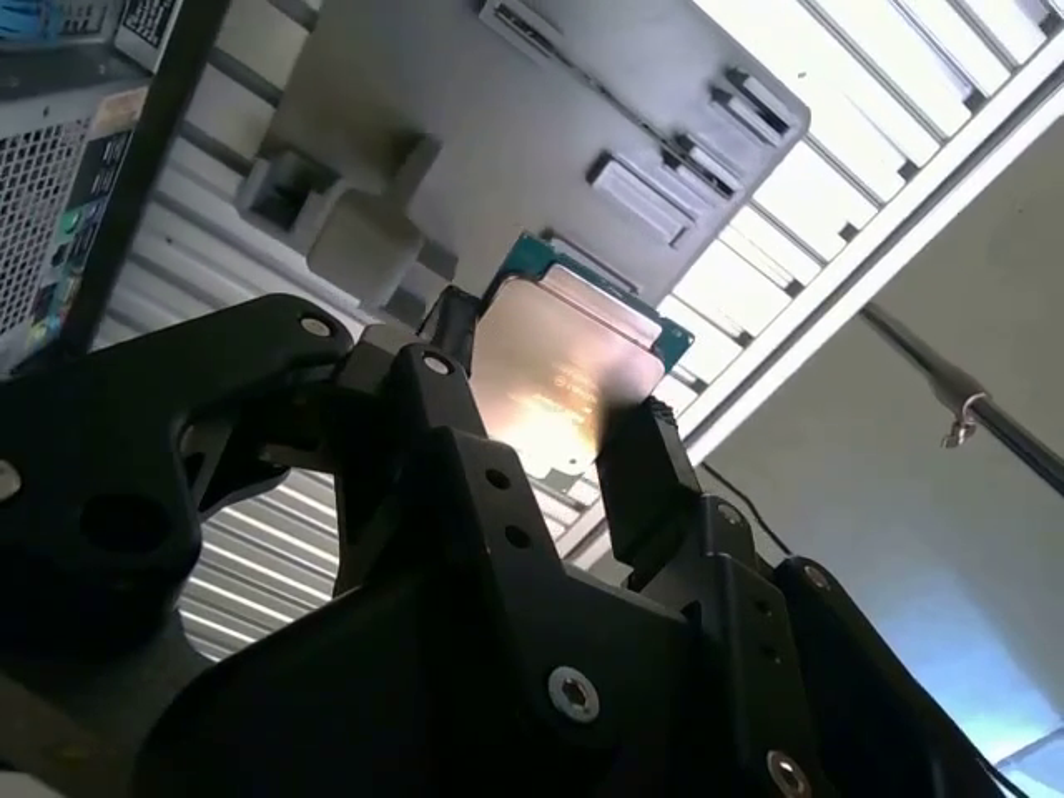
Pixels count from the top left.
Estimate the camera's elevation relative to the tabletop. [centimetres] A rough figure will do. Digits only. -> 34
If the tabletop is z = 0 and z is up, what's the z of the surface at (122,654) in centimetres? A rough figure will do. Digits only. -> 30
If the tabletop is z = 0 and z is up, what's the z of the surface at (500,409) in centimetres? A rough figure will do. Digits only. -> 22
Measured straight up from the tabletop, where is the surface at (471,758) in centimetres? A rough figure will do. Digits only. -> 31
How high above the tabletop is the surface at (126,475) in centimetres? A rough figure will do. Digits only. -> 29
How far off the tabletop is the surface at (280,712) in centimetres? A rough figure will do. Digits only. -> 31
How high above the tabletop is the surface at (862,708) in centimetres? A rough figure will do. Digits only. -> 29
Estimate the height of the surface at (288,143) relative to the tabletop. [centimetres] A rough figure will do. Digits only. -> 0
